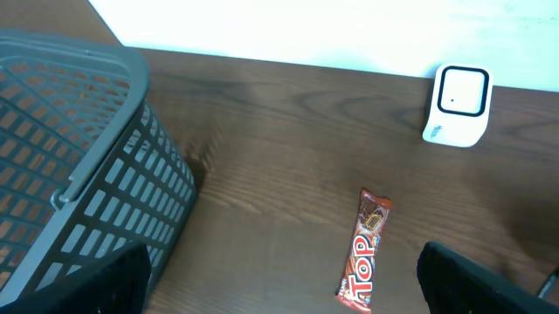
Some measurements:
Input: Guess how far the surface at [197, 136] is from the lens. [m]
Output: roughly 0.591m
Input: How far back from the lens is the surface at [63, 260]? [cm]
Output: roughly 25.8cm
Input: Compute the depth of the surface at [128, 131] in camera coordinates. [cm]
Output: roughly 28.1cm
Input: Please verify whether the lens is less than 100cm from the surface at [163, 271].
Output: yes
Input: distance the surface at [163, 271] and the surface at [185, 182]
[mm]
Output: roughly 158mm
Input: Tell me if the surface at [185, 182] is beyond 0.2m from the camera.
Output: yes
